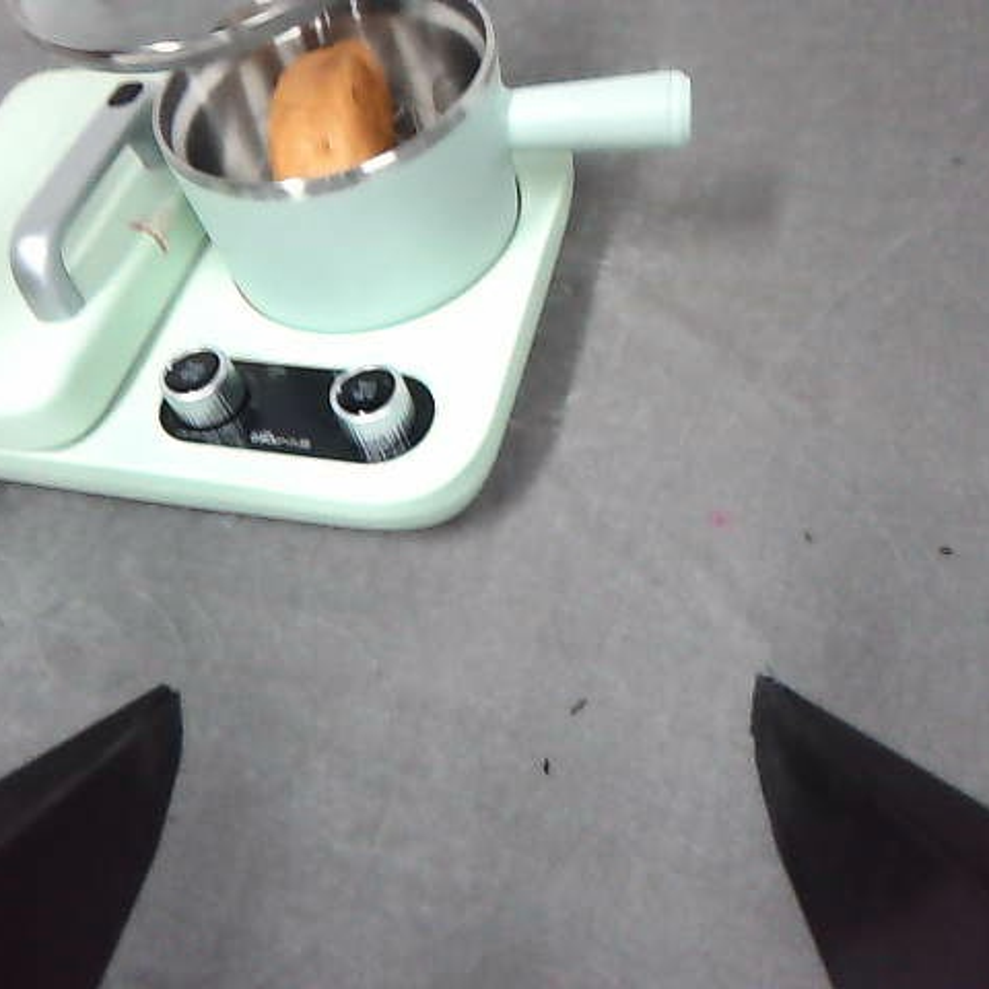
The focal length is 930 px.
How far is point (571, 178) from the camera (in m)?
0.485
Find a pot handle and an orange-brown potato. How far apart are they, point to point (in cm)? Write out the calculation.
Pot handle: at (617, 112), depth: about 39.6 cm
Orange-brown potato: at (332, 108), depth: about 40.5 cm
Offset across the image: about 12.2 cm
Depth offset = 40.5 - 39.6 = 0.9 cm
Straight-line distance = sqrt(offset across the image^2 + depth offset^2) = sqrt(12.2^2 + 0.9^2) = 12.2 cm
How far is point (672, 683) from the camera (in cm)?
37.5
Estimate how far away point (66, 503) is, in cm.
49.0
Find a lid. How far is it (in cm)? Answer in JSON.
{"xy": [126, 36], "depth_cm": 37.6}
